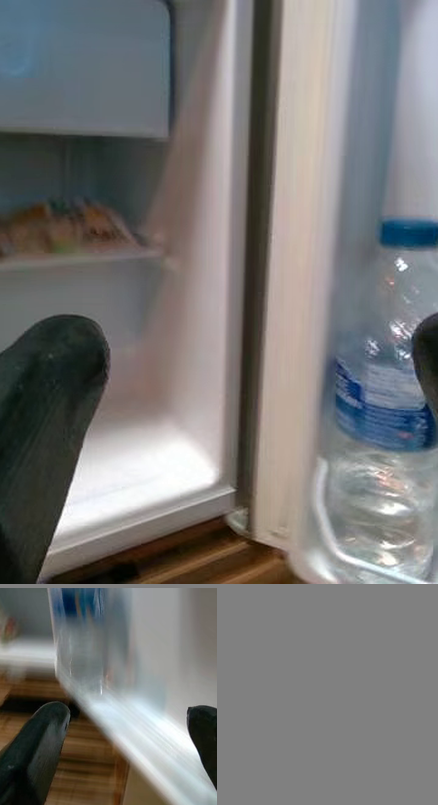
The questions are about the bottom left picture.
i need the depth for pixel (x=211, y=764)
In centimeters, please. 7.9 centimetres
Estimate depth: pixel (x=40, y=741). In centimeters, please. 6.7 centimetres
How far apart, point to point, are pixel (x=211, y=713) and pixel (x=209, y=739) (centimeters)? 1.2 centimetres
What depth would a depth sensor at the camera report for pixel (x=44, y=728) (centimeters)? 7.1 centimetres
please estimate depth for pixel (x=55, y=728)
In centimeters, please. 8.0 centimetres
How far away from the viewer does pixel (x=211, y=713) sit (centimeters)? 7.9 centimetres
